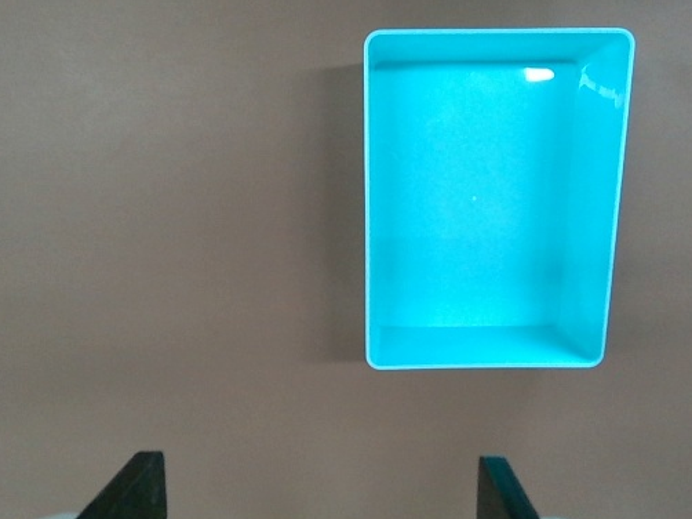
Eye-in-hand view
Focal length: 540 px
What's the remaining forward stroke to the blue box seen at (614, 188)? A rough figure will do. About 35 centimetres
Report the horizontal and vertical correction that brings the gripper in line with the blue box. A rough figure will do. Right by 25 centimetres, then up by 10 centimetres
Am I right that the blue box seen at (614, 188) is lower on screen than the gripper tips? No
